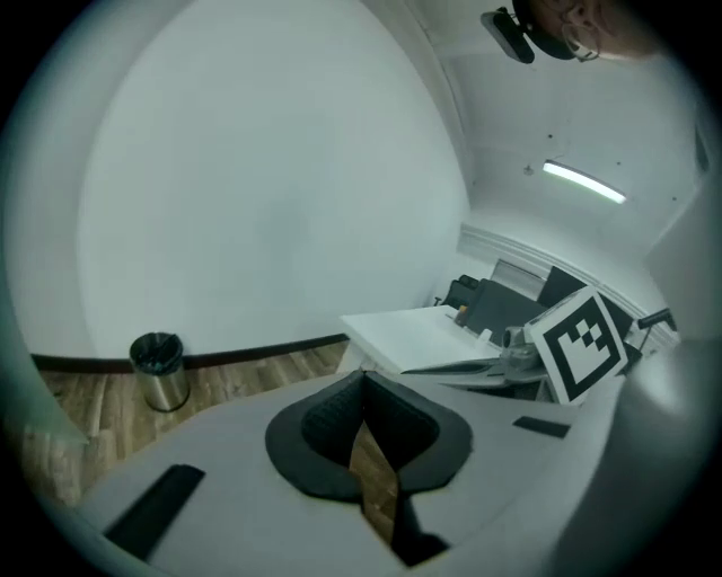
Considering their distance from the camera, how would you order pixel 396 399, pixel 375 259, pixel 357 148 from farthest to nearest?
1. pixel 375 259
2. pixel 357 148
3. pixel 396 399

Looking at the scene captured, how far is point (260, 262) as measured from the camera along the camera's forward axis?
0.81 meters

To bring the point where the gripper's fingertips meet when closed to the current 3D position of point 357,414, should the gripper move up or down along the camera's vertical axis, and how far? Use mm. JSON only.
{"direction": "down", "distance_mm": 26}

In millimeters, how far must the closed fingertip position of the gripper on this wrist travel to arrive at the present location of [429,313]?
697

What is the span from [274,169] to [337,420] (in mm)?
944

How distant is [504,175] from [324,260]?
3851 millimetres

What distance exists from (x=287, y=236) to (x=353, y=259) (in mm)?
560

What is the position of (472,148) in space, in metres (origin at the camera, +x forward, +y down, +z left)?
(2.283, -2.565, -2.015)

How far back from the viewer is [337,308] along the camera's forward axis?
1402mm

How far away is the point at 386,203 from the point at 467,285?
6.847ft

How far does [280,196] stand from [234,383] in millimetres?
1045

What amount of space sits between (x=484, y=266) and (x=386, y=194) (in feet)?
9.73

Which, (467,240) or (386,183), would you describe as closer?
(386,183)

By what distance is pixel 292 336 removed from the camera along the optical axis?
1.17 metres

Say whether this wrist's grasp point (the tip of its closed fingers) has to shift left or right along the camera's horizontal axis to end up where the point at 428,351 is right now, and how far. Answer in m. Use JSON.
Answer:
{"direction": "right", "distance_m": 0.148}

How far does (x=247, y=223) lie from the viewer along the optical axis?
683 millimetres

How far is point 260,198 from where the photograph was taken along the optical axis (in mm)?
675

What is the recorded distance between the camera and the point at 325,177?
853mm

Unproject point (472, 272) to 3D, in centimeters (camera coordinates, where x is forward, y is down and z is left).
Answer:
(321.1, -31.4, -229.9)

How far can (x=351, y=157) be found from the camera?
89.7cm

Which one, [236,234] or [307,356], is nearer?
[236,234]

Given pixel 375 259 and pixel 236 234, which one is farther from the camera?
pixel 375 259

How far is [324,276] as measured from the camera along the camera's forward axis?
116.3cm

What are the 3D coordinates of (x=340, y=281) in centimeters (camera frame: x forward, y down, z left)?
(128.9, -4.5, 17.1)

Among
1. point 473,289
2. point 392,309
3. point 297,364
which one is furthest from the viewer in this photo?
point 473,289

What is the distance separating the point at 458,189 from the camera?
225.5 centimetres

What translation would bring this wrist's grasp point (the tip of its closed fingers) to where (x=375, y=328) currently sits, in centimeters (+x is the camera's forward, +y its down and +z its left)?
(27.8, 4.3, -2.1)
